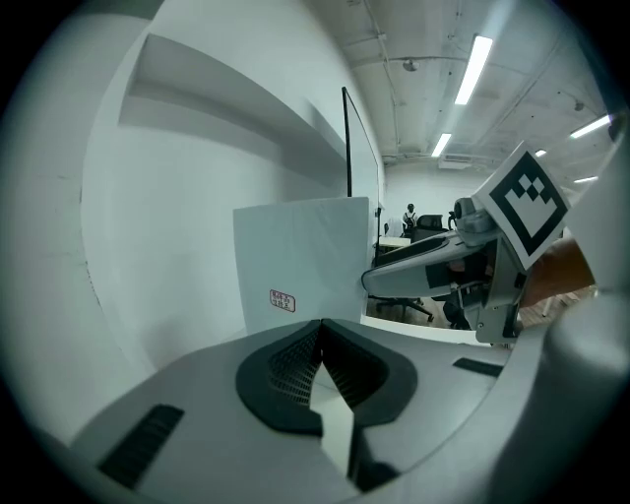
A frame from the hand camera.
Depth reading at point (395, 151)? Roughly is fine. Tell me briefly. The image puts point (395, 151) at a depth of 332 centimeters.
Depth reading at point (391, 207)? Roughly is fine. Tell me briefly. The image puts point (391, 207) at a depth of 425 centimeters.
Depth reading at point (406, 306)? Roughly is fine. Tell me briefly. The image puts point (406, 306) at a depth of 148 centimeters.
